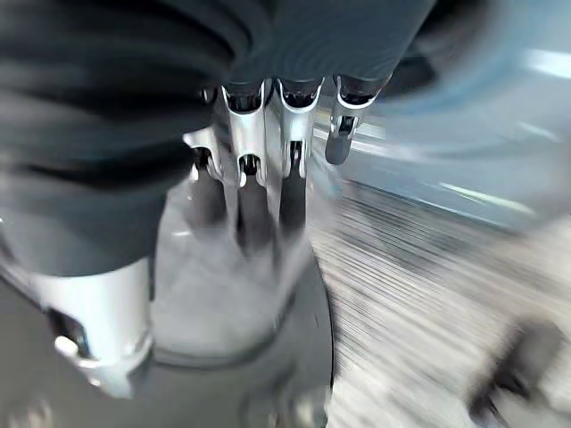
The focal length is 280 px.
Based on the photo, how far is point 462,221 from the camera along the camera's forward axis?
52.4 cm

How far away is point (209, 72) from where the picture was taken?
0.208 ft

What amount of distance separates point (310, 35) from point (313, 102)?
0.063 meters

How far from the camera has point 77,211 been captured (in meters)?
0.062

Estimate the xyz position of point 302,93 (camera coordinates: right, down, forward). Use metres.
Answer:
(0.013, -0.058, 0.120)

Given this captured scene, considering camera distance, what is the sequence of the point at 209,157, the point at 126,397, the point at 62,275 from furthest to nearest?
1. the point at 209,157
2. the point at 126,397
3. the point at 62,275

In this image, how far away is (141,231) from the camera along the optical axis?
73 mm

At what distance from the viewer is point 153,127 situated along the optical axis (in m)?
0.061

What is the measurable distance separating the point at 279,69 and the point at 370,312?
0.601 metres

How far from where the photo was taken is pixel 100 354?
0.079 m

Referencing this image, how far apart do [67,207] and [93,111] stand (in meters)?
0.022

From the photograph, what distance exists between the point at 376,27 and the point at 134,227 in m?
0.082

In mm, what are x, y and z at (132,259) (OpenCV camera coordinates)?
(-37, 8, 75)

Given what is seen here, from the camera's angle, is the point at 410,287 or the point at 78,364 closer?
the point at 78,364

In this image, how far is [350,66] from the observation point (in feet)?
0.292

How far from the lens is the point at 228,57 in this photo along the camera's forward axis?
0.065 metres

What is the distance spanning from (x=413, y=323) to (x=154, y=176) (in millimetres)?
621

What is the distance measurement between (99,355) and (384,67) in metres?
0.124

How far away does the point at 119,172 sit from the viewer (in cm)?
6.3

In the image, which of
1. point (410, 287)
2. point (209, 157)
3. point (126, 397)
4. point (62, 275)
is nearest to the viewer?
point (62, 275)

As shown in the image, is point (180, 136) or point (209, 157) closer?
point (180, 136)

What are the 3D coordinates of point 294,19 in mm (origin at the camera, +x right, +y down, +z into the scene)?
(5, -49, 66)

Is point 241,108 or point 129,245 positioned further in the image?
point 241,108
